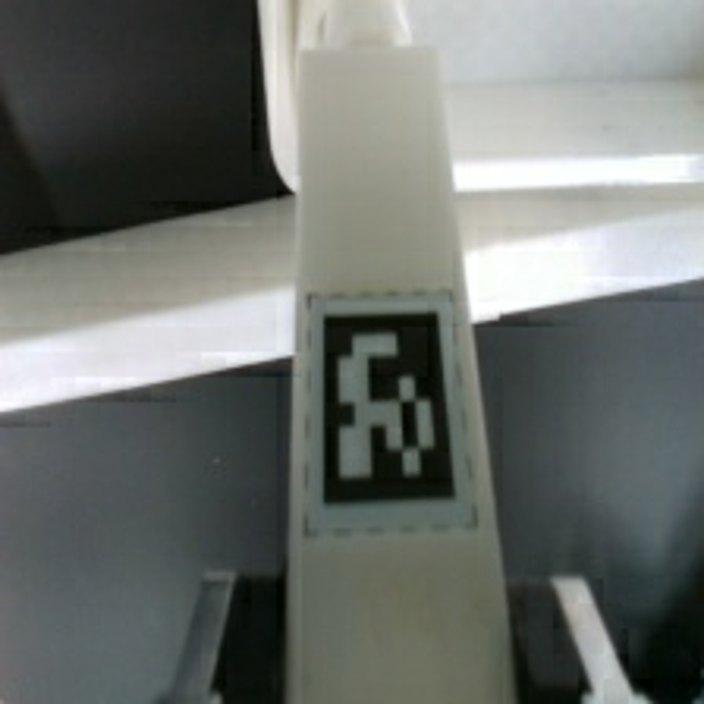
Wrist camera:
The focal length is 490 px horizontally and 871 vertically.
The camera depth at the spot at 649,284 is 18.2 centimeters.
Of the spot at 165,202 and the spot at 309,177, the one sitting further away is the spot at 165,202.
The spot at 649,133 has a depth from the camera of 17.5 centimeters.
The distance from the camera to the spot at 190,463 comes out to 25.9 centimeters.
The distance from the camera to the spot at 224,554 is 29.9 centimeters.
The picture puts the spot at 592,479 at a depth of 28.5 centimeters.
